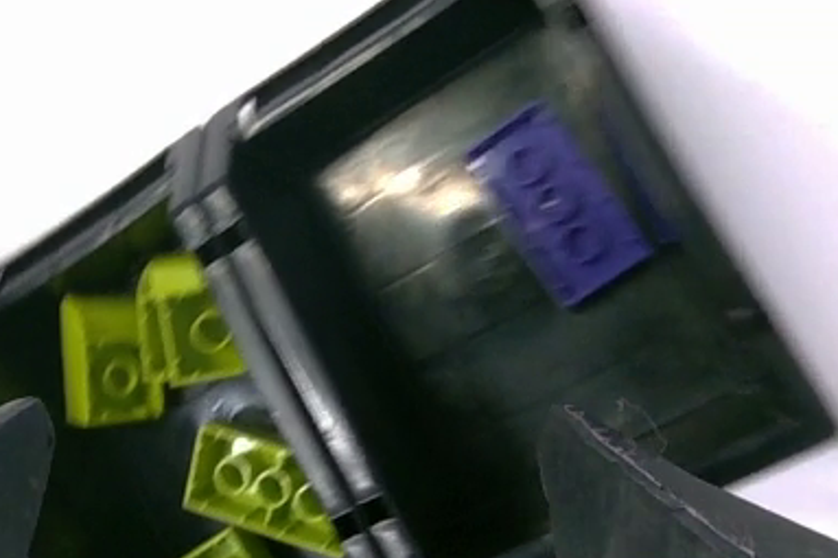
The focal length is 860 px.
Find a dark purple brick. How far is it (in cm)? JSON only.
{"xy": [556, 202], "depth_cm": 28.7}
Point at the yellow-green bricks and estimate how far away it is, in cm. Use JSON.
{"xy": [252, 482], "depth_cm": 31.1}
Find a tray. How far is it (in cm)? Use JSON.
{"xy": [699, 217], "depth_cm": 21.2}
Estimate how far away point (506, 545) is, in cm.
23.5
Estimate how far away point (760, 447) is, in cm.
20.8
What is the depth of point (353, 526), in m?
0.241
